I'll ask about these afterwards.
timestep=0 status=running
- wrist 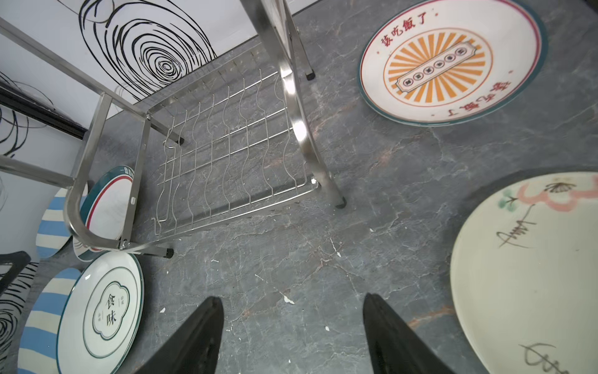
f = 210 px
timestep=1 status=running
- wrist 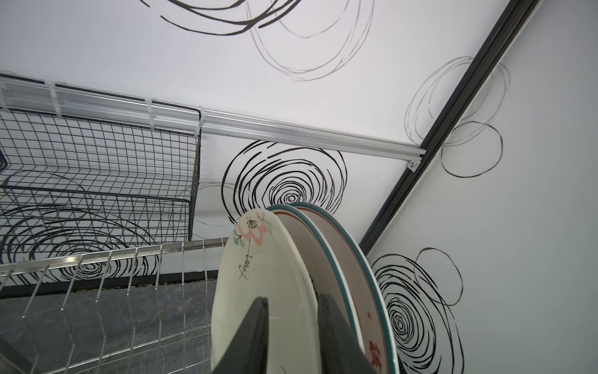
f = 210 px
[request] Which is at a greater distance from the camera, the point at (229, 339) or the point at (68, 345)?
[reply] The point at (68, 345)
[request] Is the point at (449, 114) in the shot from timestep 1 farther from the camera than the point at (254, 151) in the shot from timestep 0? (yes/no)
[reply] Yes
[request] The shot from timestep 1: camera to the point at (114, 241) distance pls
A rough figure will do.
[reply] 48 cm
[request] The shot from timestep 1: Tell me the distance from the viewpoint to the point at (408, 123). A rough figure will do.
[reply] 49 cm
